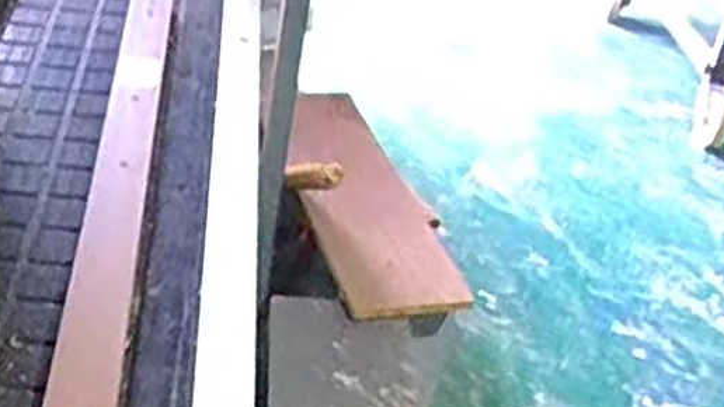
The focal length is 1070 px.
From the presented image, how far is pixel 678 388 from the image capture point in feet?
7.24

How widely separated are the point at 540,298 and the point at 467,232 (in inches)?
10.60

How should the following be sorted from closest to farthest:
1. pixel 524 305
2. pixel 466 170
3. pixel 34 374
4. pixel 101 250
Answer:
pixel 34 374, pixel 101 250, pixel 524 305, pixel 466 170

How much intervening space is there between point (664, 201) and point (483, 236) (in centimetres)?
54.5

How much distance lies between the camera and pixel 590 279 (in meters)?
2.55

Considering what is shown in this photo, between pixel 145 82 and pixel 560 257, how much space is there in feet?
5.42

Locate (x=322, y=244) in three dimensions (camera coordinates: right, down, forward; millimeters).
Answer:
(-72, 75, 1922)

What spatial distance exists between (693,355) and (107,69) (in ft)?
5.09

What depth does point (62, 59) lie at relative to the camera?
1270 millimetres

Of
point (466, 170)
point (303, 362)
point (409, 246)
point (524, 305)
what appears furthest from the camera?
point (466, 170)

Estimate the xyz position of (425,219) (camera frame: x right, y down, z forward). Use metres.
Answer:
(0.122, 0.031, 2.062)

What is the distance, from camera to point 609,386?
2.17 m

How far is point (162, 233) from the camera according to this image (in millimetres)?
965

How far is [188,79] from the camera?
1.24 metres

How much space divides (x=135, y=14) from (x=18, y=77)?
0.602ft

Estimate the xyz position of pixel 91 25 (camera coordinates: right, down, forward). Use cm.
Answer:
(-34.5, -22.7, 135.5)

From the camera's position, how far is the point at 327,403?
1596mm

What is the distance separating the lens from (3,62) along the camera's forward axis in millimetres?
1240

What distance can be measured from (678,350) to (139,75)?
1.52 meters

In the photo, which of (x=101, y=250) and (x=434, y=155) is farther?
(x=434, y=155)

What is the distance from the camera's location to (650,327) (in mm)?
2349

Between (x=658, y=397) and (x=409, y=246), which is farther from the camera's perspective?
(x=658, y=397)
